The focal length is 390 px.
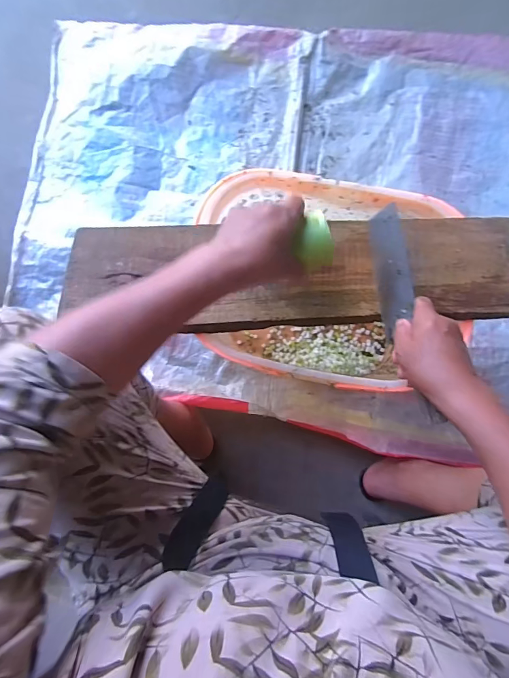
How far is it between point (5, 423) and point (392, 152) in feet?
2.836

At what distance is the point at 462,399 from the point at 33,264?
82.8 cm

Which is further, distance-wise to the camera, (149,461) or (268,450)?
(268,450)

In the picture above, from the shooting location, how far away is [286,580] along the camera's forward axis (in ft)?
0.861

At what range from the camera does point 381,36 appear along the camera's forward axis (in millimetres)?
864

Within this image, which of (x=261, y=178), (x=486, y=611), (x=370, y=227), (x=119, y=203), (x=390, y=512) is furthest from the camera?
(x=119, y=203)

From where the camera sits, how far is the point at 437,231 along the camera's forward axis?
53.8 cm

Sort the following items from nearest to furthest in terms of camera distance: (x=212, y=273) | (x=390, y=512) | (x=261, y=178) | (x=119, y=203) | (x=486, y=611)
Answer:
(x=212, y=273), (x=486, y=611), (x=261, y=178), (x=390, y=512), (x=119, y=203)

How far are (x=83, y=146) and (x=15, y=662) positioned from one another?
0.914 meters

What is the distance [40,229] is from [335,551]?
2.682ft

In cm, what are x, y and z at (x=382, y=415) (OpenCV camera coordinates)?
(23.8, 14.4, 71.6)

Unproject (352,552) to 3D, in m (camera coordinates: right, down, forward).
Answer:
(0.091, 0.197, 0.349)

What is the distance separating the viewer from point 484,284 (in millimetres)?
528

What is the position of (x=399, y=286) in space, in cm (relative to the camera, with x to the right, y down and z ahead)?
(17.7, -6.3, 47.9)

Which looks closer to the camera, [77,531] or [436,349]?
[77,531]

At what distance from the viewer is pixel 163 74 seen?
2.808ft

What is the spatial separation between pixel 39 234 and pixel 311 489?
0.758 meters

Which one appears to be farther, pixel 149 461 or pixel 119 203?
pixel 119 203

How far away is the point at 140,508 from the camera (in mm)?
369

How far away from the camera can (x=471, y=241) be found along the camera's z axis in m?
0.538

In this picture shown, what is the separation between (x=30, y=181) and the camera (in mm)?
855

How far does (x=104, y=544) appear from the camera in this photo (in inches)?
13.95

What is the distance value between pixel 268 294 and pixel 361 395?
1.037ft
